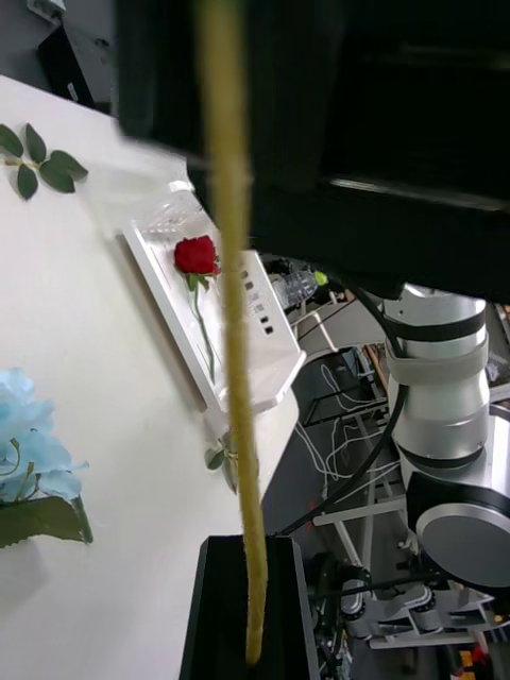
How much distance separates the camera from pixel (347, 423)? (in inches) 150.9 inches.
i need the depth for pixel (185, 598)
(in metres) 0.491 metres.
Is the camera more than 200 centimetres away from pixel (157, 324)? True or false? False.
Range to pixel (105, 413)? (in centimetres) 48.7 centimetres.
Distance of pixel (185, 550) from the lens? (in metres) 0.520 metres.
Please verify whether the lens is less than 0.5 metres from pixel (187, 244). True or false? False.
